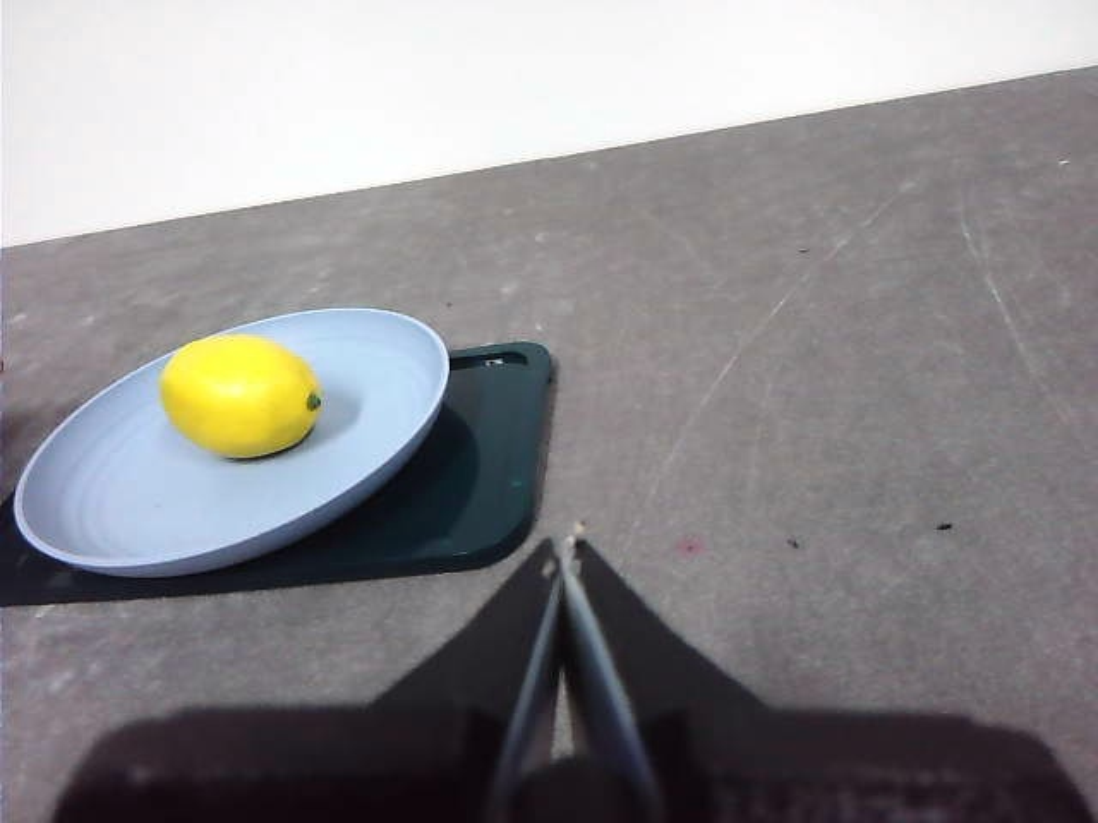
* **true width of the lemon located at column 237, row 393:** 2.7in.
